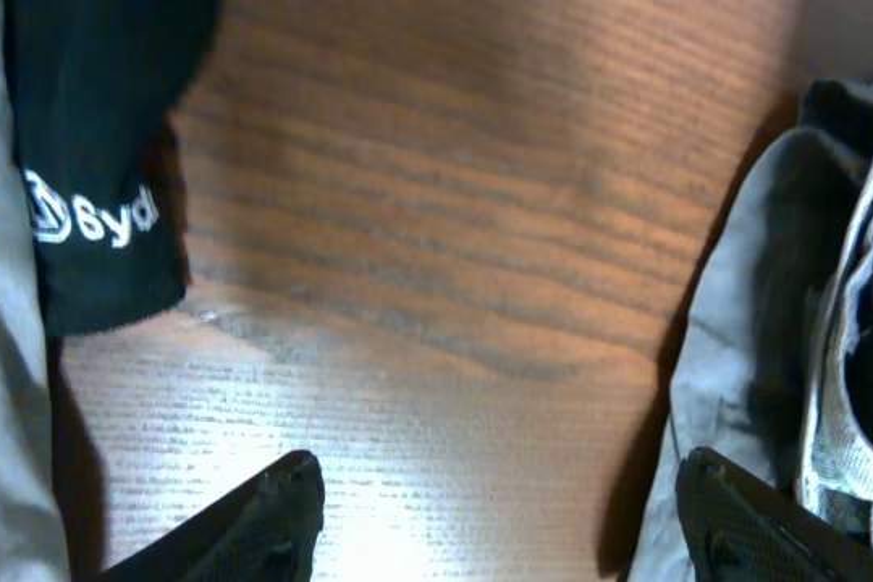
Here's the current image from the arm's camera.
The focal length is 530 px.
Q1. What horizontal-and-vertical displacement aligns the gripper with the grey cloth at x=21, y=527? A rough figure will do.
A1. Roughly 0.11 m left and 0.03 m down.

